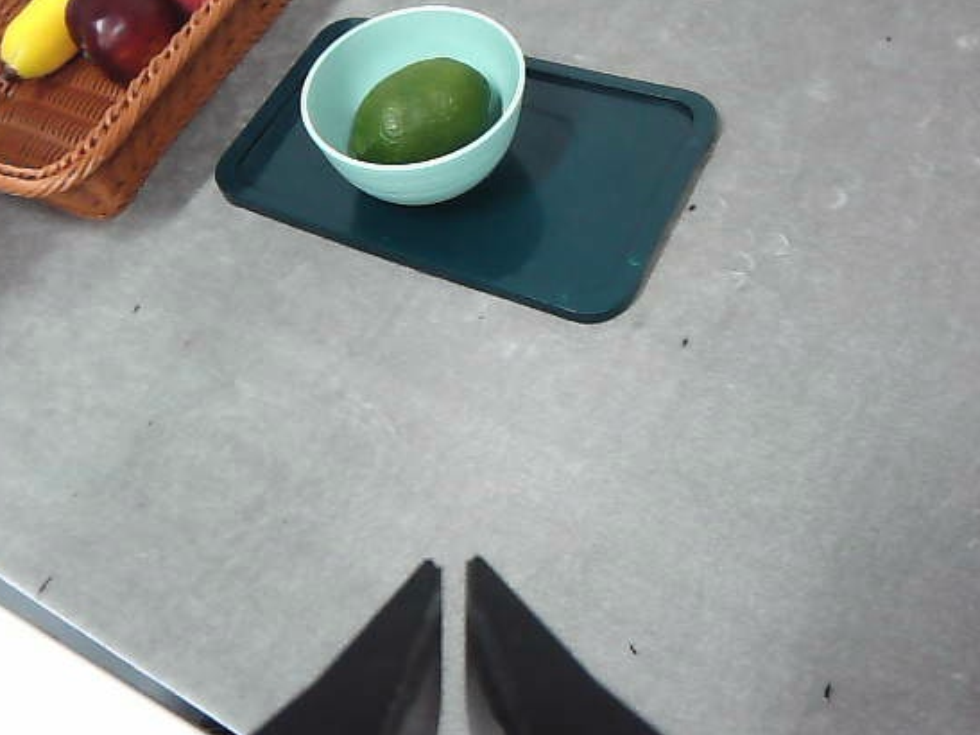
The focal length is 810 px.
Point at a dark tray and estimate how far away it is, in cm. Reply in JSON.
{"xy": [615, 199], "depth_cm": 44.4}
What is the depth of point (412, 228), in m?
0.46
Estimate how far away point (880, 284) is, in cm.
40.0
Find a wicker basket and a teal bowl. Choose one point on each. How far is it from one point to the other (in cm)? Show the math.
Wicker basket: at (61, 135), depth ≈ 52.7 cm
Teal bowl: at (332, 95), depth ≈ 44.8 cm
Offset across the image ≈ 18.7 cm
Depth offset = 52.7 − 44.8 = 7.9 cm
Total distance = √(offset across the image² + depth offset²) = √(18.7² + 7.9²) = 20.3 cm
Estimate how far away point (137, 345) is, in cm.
44.8
